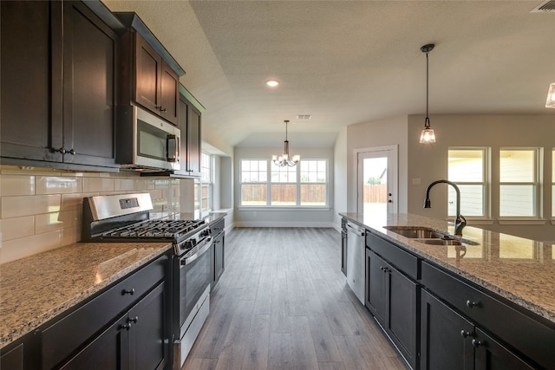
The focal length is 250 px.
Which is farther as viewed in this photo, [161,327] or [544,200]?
[544,200]

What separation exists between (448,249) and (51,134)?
2144 mm

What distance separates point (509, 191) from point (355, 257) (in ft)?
14.8

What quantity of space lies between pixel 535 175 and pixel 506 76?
10.2ft

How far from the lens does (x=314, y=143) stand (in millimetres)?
7168

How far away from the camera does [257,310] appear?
8.31ft

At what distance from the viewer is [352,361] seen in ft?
5.98

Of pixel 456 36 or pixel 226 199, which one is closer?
pixel 456 36

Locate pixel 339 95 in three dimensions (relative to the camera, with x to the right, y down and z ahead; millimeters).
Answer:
(966, -1392, 3838)

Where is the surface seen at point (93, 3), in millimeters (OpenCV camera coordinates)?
(-949, -938, 1269)

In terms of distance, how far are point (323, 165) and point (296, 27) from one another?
17.9ft

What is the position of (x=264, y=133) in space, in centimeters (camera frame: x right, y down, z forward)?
(-37, -139, 670)

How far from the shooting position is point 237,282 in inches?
128

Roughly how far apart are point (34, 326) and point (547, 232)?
24.3 feet

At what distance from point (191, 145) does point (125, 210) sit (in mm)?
1096

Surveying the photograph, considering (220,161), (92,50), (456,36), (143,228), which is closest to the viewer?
(92,50)

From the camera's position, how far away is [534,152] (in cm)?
498

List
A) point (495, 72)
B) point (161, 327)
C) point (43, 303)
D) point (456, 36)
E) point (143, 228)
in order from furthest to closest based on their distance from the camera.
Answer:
point (495, 72), point (456, 36), point (143, 228), point (161, 327), point (43, 303)

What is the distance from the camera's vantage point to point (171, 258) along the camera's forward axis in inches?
64.7

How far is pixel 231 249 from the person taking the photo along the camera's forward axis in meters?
4.83

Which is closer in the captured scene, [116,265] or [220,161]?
[116,265]

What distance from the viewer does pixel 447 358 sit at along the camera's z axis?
125cm

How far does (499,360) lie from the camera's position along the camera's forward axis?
3.19ft
